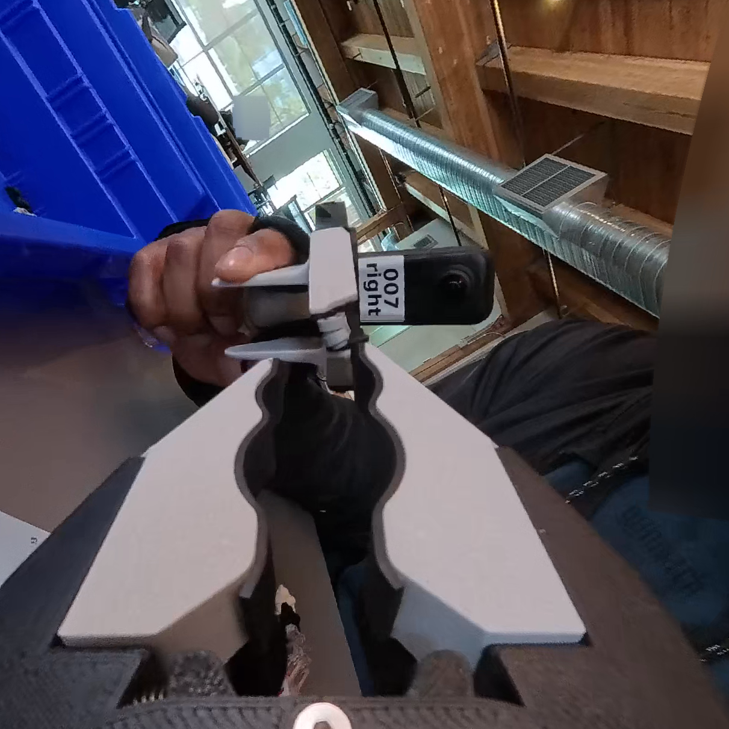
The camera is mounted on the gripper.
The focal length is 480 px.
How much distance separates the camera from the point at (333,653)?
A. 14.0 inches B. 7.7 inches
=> A
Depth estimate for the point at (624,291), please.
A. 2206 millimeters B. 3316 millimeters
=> B
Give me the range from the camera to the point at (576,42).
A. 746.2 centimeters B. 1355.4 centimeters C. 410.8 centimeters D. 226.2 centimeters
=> C
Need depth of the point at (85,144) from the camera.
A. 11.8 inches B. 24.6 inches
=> A
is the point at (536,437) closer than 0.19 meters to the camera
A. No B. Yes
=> A
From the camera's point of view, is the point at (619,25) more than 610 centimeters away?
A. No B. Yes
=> A
